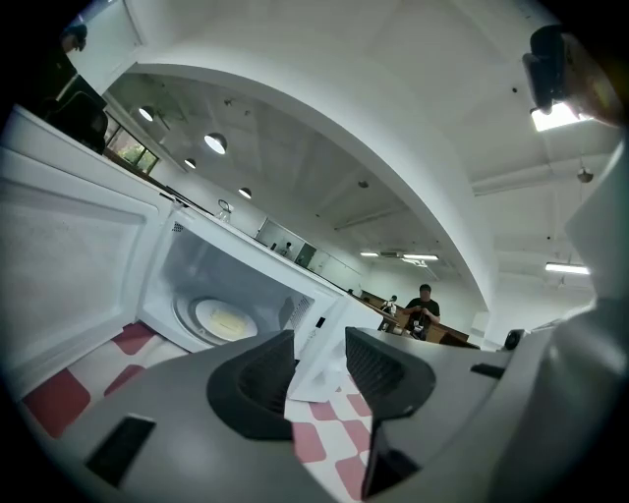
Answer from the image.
Distance from camera: which is greater, point x=380, y=214 or point x=434, y=221?
Answer:
point x=380, y=214
Checking: how far is point x=419, y=182 from my camera right now? Give it in meters.
Answer:
1.26
How much is the distance from point x=354, y=170 to point x=380, y=214? Give it in meters.
Answer:
1.31
How much further away from here is point x=247, y=217 than point x=354, y=170? Give it in meters.
Answer:
2.16
How much is the distance from point x=419, y=182 to point x=372, y=271? Give it in meters.
Answer:
4.84
